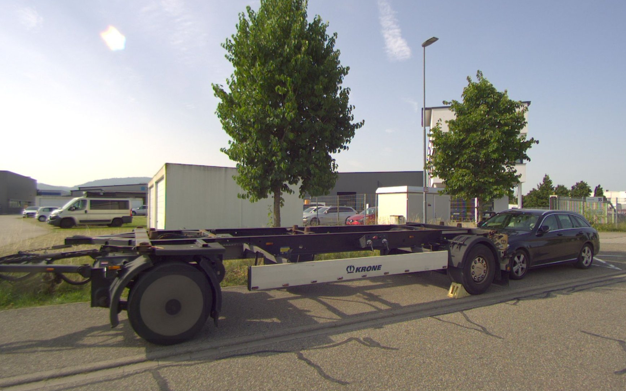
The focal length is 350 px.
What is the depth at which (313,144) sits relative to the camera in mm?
7805

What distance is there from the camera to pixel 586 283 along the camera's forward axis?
6979mm

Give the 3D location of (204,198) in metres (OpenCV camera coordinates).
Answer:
(-4.46, 0.13, 14.72)

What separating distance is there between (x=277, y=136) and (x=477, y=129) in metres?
6.60

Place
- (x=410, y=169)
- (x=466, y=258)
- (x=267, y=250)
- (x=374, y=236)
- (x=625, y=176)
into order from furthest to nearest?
1. (x=410, y=169)
2. (x=625, y=176)
3. (x=466, y=258)
4. (x=374, y=236)
5. (x=267, y=250)

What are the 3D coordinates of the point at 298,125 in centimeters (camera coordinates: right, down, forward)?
(-31, -143, 756)

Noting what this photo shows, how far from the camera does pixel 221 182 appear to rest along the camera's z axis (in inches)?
592

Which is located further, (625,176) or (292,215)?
(625,176)

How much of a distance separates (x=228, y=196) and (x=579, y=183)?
5523 cm

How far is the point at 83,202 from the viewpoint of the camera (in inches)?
1001

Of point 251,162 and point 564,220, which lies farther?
point 564,220

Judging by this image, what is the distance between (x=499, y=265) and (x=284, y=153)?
5046mm

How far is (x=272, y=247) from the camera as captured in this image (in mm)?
5057

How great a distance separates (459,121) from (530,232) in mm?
4444

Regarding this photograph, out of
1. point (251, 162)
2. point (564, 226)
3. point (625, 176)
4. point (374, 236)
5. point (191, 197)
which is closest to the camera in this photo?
point (374, 236)

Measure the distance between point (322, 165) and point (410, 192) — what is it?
9.17 m

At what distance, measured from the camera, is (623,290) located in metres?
6.34

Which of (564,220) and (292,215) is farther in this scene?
(292,215)

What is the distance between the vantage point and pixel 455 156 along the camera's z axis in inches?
439

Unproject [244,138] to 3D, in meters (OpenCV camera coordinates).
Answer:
(-1.45, -1.16, 7.63)

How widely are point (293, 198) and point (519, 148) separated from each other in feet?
30.9

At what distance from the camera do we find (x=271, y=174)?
24.4ft

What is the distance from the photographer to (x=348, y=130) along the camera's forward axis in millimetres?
8449
